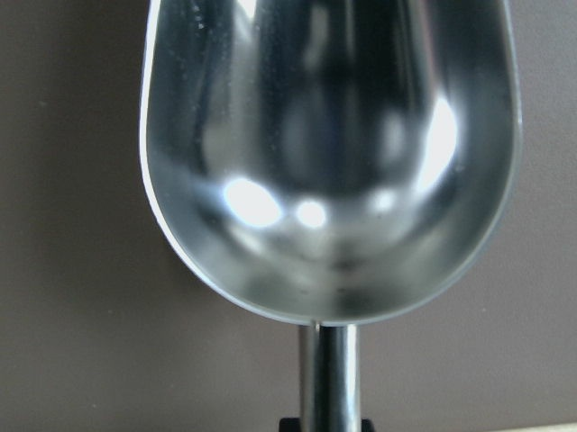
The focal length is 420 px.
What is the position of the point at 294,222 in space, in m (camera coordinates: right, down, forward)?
(0.001, 0.002, 0.129)

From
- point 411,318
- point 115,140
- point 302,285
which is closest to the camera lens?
point 302,285

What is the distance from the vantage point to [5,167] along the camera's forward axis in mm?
143

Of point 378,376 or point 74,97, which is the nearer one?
point 74,97

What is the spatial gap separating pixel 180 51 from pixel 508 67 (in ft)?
0.327

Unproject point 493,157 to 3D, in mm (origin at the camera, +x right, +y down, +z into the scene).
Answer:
(65, -18, 132)

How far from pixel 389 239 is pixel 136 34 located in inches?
4.06

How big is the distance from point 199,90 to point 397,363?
135mm

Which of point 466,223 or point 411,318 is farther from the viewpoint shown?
point 411,318

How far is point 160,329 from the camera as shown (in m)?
0.165

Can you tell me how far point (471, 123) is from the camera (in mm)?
130

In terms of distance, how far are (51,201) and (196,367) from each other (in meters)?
0.085

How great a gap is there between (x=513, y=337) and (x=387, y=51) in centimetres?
13.2

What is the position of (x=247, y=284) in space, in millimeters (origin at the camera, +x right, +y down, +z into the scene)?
(-12, 20, 118)

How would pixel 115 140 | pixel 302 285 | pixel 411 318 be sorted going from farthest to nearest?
1. pixel 411 318
2. pixel 115 140
3. pixel 302 285

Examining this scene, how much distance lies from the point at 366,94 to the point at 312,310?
67 mm

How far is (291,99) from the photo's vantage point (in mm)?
128

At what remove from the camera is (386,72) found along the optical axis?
5.00 inches

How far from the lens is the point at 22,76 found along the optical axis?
0.135m

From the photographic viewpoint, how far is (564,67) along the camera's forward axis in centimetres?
14.5

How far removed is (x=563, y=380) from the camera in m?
0.186

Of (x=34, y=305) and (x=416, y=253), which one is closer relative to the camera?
(x=416, y=253)

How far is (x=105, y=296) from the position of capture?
0.522 ft
